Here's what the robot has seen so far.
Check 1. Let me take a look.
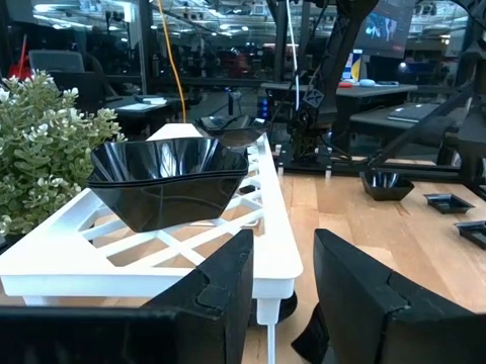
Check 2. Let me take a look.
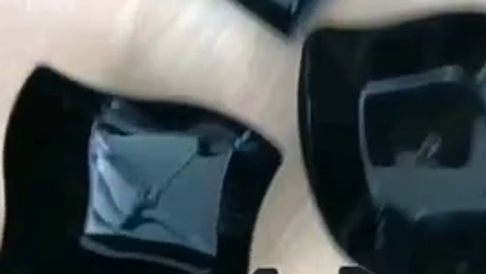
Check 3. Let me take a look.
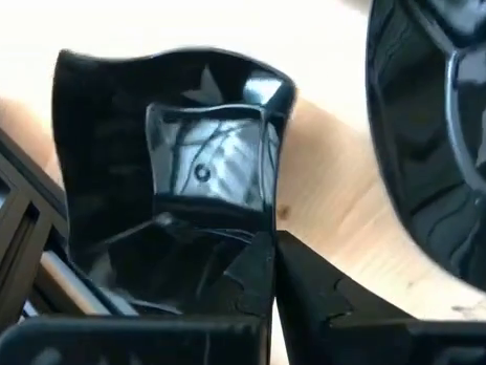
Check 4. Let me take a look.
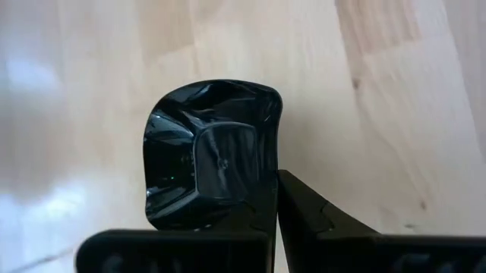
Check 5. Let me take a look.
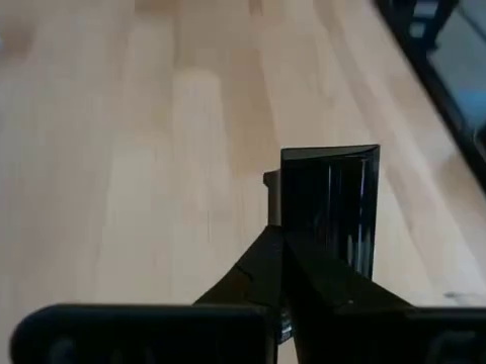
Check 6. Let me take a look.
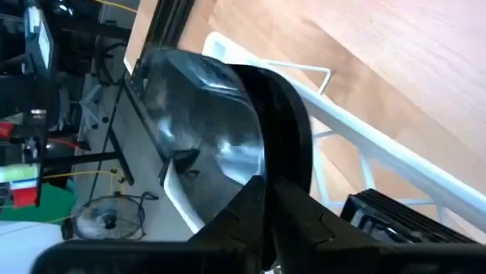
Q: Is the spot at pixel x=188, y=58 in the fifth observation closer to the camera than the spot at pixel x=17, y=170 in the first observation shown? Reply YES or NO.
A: NO
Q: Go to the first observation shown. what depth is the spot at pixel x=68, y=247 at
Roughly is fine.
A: About 7 in
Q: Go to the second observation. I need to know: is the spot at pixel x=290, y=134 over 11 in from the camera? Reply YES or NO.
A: NO
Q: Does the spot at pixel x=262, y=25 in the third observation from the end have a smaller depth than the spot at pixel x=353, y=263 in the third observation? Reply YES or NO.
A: NO
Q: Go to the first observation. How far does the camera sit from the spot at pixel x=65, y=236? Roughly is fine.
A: About 7 in
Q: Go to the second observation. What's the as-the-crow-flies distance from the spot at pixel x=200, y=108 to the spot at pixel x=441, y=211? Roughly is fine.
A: About 3 in
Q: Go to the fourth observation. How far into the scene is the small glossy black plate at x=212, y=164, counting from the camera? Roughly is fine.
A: About 4 in
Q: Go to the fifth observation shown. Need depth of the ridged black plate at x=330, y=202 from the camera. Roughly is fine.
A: About 4 in
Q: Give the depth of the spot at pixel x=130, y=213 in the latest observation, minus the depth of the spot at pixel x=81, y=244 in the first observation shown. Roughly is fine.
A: 93 in
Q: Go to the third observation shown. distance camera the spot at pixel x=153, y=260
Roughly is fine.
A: About 5 in
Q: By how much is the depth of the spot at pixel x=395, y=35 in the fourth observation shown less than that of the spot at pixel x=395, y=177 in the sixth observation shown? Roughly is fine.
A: 5 in
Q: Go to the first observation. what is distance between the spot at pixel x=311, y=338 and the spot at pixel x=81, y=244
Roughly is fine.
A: About 7 in
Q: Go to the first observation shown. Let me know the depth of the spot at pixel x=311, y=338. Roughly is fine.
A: About 10 in
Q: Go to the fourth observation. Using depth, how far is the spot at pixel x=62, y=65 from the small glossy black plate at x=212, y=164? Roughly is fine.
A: About 8 in
